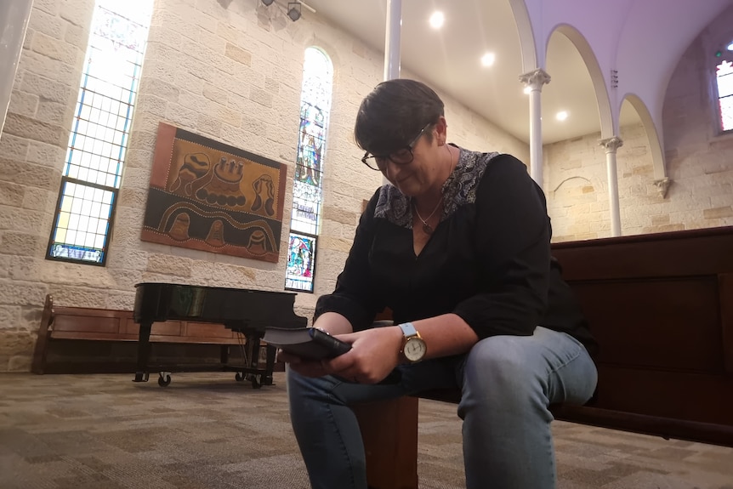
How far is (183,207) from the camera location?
263 inches

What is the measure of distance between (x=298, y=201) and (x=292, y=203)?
15cm

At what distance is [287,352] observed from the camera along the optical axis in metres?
0.94

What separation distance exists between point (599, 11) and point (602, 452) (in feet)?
27.8

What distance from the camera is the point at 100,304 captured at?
19.4ft

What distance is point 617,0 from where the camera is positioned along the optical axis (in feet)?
29.2

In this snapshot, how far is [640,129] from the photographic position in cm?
1220

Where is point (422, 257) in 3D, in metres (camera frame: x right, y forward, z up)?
(0.14, 1.21, -0.03)

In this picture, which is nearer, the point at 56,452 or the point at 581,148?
the point at 56,452

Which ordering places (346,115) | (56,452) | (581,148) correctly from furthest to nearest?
(581,148) → (346,115) → (56,452)

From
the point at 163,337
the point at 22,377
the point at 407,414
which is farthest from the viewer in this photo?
the point at 163,337

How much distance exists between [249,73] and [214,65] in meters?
0.58

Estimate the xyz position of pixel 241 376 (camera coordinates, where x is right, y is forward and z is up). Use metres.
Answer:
(-1.48, 5.77, -1.56)

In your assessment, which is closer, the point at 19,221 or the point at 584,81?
the point at 19,221

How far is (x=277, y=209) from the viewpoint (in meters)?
7.71

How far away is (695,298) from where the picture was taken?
1299 millimetres

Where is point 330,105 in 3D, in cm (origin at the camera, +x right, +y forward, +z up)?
(-65, 882, 251)

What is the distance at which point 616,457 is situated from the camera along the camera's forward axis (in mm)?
2670

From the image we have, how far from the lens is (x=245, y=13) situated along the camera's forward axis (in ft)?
25.4

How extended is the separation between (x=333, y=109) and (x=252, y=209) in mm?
2639

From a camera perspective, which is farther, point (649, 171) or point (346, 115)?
point (649, 171)

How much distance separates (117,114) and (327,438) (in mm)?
6599

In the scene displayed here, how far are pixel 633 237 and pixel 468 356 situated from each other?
2.64 feet
